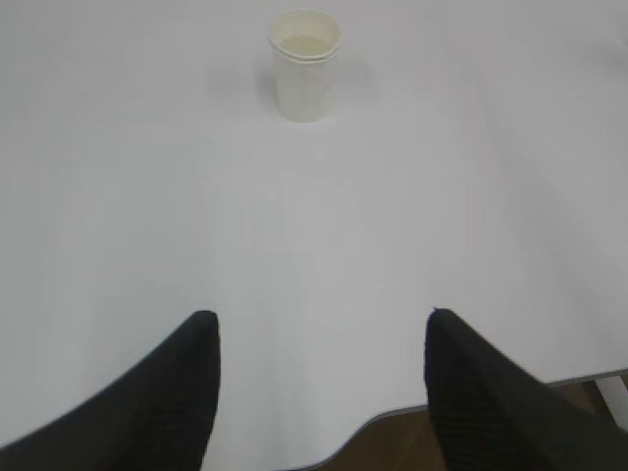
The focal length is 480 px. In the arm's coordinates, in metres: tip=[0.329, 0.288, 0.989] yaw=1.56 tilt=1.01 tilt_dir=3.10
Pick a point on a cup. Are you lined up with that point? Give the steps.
Cup: at (304, 36)
Spot straight below the gripper: below the picture
Gap right in the picture ≈ -0.007 m
Gap up in the picture ≈ 0.391 m
Picture right, in the arm's axes = (cos(yaw), sin(yaw)) = (cos(1.56), sin(1.56)) = (0.011, 1.000)
Picture up, in the arm's axes = (-sin(yaw), cos(yaw)) = (-1.000, 0.011)
Move = gap right × picture right + gap up × picture up = -0.007 × (0.011, 1.000) + 0.391 × (-1.000, 0.011) = (-0.391, -0.003) m
Target = tip + move = (0.329, 0.288) + (-0.391, -0.003) = (-0.062, 0.285) m
Distance to move = √((-0.391)² + (-0.003)²) = 0.391 m
Lined up (within 0.02 m)? 0.391 ≥ 0.02, so no
